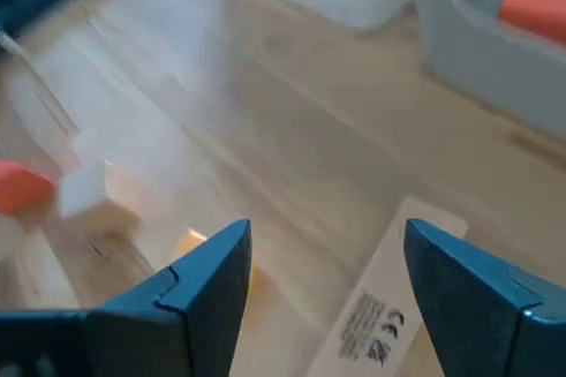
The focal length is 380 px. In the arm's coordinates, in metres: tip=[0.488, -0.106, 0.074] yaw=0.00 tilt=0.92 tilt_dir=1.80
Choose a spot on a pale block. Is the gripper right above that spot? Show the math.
Pale block: pixel (375, 307)
Going straight down, the gripper lands at: (369, 294)
Gap right in the image ≈ 0.002 m
Gap up in the image ≈ -0.005 m
Image right, in the arm's axes = (cos(yaw), sin(yaw)) = (cos(0.00), sin(0.00)) = (1.000, 0.000)
Image up, in the arm's axes = (-sin(yaw), cos(yaw)) = (0.000, 1.000)
Move = gap right · image right + gap up · image up = 0.002 · (1.000, 0.000) + (-0.005) · (0.000, 1.000) = (0.002, -0.005) m
New position = tip + move = (0.488, -0.106) + (0.002, -0.005) = (0.490, -0.111) m
Length of the move = √(0.002² + (-0.005)²) = 0.005 m
Lined up (within 0.02 m)? 0.005 < 0.02, so yes
